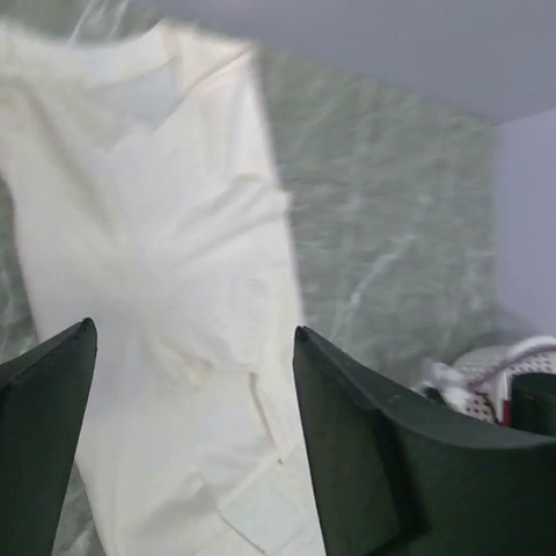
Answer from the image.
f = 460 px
What's the spacing between the jaw tips and the cream t-shirt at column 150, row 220 in meters? Leave out the unit.
0.254
